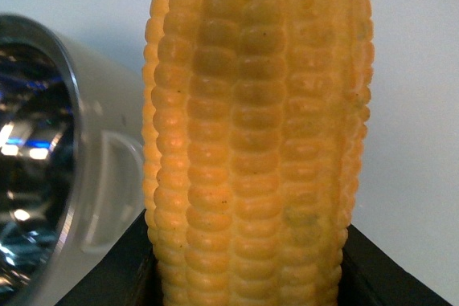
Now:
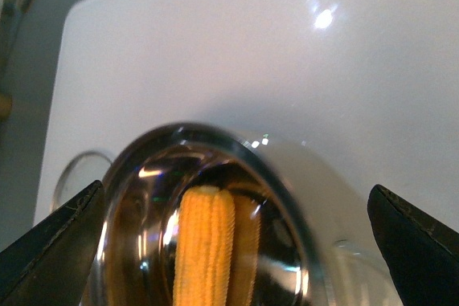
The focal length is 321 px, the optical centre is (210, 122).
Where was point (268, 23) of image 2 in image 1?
out of view
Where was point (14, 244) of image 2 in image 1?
on the gripper
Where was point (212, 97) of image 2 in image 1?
[64, 14]
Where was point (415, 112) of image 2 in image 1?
hidden
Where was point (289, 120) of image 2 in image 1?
[128, 42]
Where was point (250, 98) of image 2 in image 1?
[98, 18]
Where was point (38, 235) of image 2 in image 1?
on the gripper
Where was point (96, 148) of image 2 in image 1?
out of view
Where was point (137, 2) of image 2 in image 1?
out of view
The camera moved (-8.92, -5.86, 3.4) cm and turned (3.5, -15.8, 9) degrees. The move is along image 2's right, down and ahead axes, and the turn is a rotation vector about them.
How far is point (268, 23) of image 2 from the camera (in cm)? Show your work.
In image 1: out of view, so can't triangulate
Estimated depth: about 39.1 cm
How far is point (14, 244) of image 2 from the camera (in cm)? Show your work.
In image 1: it moves with the camera, so can't triangulate
Estimated depth: about 7.0 cm
